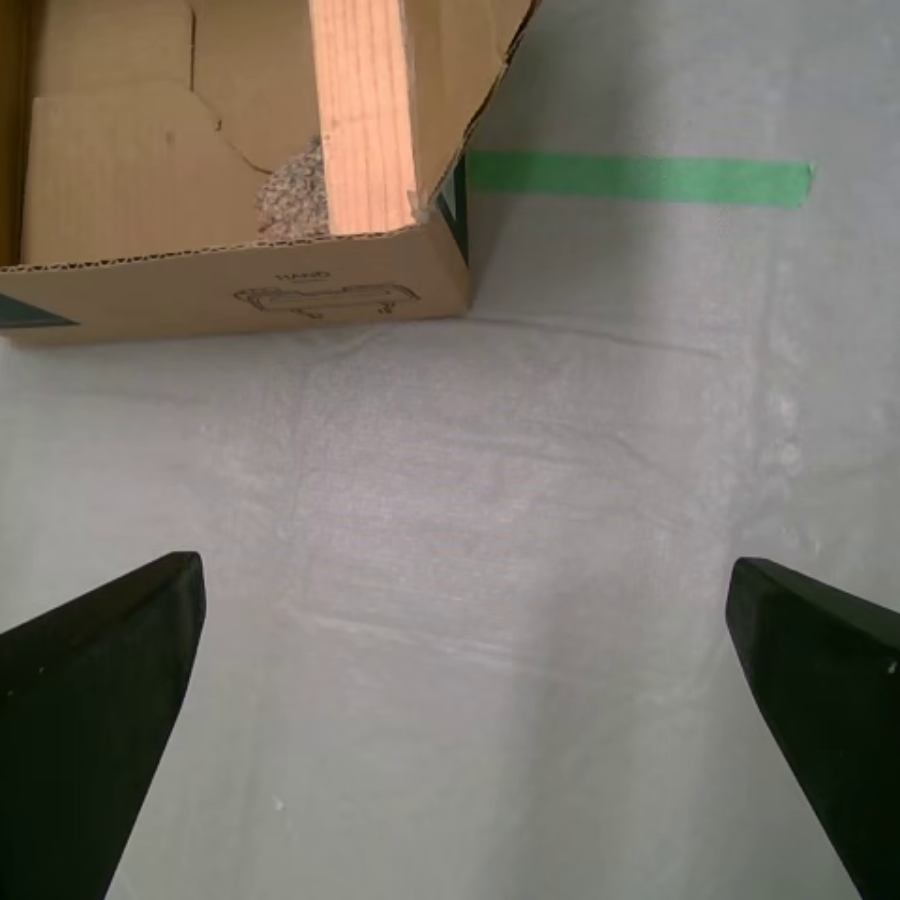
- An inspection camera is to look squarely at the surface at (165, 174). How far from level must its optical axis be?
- 87°.
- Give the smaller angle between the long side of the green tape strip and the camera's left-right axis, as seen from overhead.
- 9°.
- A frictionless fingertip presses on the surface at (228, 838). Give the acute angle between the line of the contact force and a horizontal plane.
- 90°.
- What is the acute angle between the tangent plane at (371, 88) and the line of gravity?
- 86°.
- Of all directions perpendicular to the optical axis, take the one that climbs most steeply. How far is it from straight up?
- 79°.
